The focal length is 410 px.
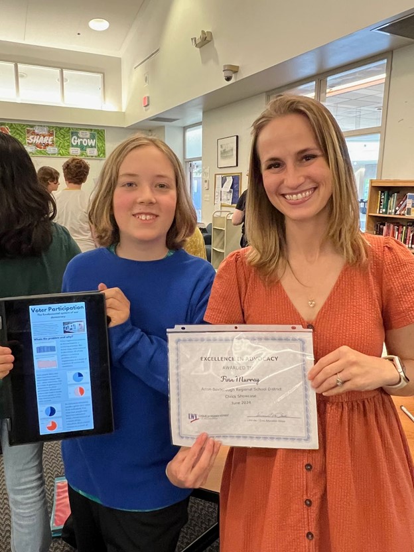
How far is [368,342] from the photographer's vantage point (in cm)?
88

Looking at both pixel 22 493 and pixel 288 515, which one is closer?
pixel 288 515

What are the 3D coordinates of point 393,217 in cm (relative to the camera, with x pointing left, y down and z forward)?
(-211, -66, 466)

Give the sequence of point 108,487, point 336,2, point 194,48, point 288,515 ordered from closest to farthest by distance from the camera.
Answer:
point 288,515 → point 108,487 → point 336,2 → point 194,48

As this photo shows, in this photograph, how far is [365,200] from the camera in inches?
210

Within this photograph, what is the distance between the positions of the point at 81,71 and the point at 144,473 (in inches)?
422

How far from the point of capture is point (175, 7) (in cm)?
743

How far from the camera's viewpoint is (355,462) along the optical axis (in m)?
0.86

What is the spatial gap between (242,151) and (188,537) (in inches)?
244

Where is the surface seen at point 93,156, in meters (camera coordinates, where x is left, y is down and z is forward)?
(2.85, -2.98, 10.33)

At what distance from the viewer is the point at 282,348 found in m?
0.85

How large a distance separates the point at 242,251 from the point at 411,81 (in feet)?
14.6

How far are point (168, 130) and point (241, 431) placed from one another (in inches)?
392

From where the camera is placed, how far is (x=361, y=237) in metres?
0.94

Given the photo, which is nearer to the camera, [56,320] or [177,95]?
[56,320]

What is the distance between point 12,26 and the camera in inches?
332

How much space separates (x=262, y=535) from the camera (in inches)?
35.5

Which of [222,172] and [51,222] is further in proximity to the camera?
[222,172]

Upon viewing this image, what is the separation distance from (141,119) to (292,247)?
9.13 meters

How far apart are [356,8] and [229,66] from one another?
2112 millimetres

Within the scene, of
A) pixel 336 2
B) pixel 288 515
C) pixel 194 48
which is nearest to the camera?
pixel 288 515

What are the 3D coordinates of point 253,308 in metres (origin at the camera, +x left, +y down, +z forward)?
(-0.11, 0.07, 0.96)

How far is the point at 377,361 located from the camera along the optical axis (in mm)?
838
